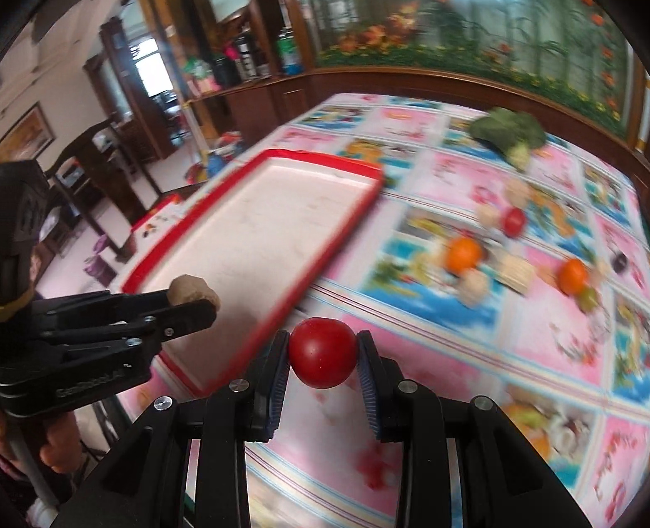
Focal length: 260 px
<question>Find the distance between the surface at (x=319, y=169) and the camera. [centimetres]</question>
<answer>33.2 cm</answer>
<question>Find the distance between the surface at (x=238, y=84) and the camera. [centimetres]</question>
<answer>131.0 cm</answer>
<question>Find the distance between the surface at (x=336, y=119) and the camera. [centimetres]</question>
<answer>46.3 cm</answer>
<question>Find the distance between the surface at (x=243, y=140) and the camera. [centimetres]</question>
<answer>159.3 cm</answer>
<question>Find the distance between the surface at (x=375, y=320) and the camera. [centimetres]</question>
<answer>19.7 cm</answer>
